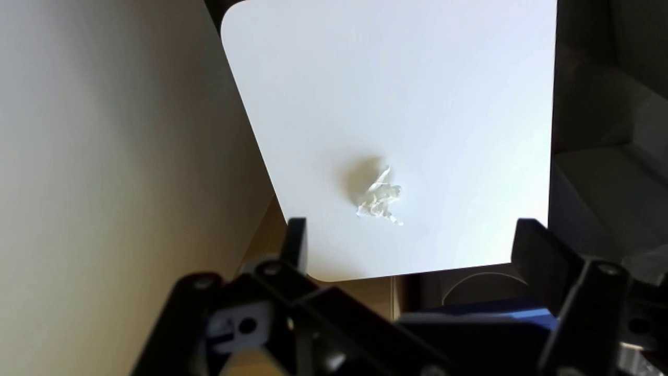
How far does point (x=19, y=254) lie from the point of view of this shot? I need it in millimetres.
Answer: 402
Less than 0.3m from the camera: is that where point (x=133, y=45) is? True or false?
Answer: false
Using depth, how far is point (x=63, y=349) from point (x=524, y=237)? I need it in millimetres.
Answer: 501
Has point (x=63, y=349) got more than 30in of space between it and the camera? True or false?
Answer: false
